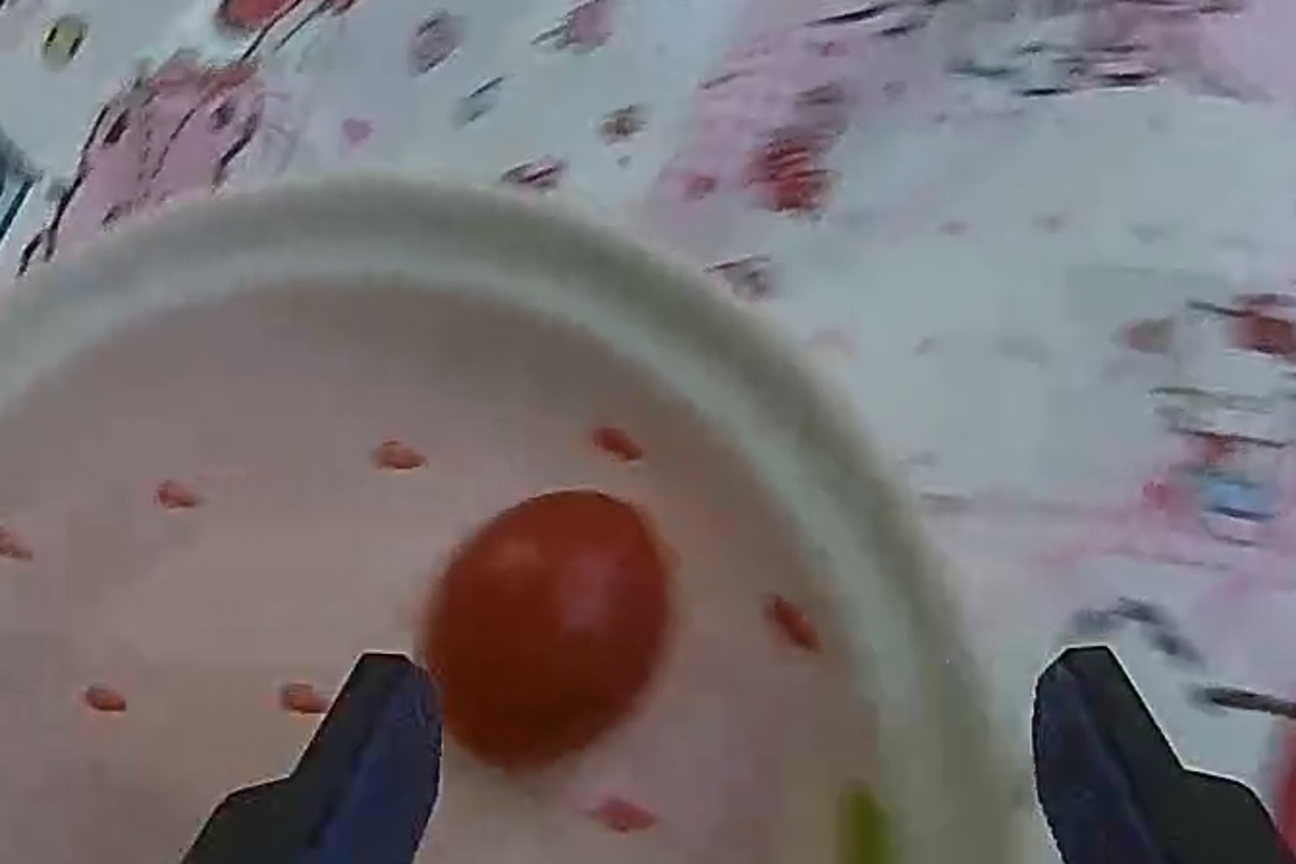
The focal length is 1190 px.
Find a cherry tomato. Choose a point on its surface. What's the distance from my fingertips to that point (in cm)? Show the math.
Where the fingertips would meet: at (745, 702), depth ≈ 12.9 cm
Cherry tomato: at (552, 608), depth ≈ 15.0 cm
Forward = object depth - fingertip depth = 15.0 - 12.9 = 2.1 cm
Right of the fingertips ≈ -2.5 cm
Down from the fingertips ≈ -0.6 cm
Total distance = √(forward² + right² + down²) = √(2.1² + (-2.5)² + (-0.6)²) = 3.3 cm
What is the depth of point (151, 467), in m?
0.182
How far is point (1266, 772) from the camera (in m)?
0.140
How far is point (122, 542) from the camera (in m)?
0.179
